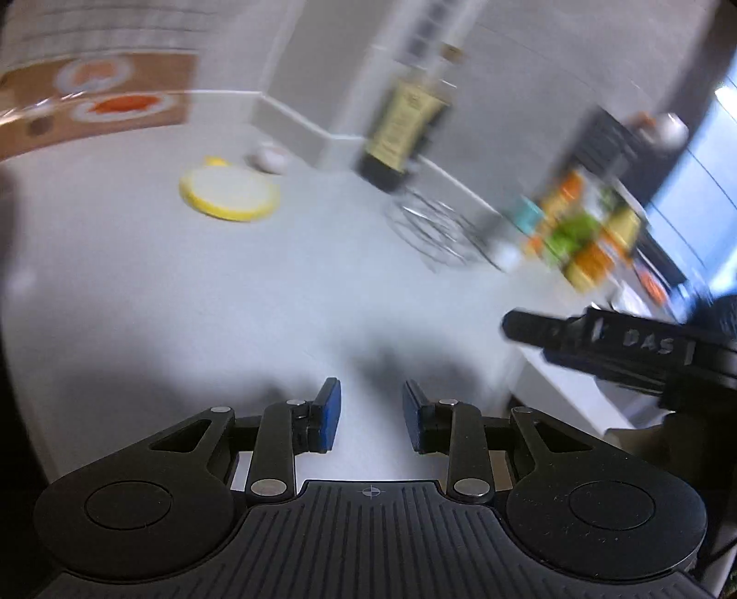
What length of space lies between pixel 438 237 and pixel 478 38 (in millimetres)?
388

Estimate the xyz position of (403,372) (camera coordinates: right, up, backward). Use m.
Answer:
(0.030, -0.057, -0.293)

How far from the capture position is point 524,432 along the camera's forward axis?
0.08m

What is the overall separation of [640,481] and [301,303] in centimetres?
27.7

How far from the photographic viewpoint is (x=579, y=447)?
0.07 meters

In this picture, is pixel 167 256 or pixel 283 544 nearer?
pixel 283 544

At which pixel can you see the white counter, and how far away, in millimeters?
(231, 300), 264 millimeters

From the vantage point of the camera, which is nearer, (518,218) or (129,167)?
(129,167)

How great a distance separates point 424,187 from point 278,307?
44.2 centimetres

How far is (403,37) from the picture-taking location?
40.4 centimetres

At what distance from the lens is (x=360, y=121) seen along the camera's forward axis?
49.8cm

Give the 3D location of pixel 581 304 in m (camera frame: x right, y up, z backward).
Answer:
(0.468, 0.003, -0.657)

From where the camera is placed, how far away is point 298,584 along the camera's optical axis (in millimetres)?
38

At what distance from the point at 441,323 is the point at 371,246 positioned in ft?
0.41

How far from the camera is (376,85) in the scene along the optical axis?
455mm

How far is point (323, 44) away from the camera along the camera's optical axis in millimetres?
423

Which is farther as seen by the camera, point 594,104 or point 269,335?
point 594,104

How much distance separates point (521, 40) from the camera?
418 mm
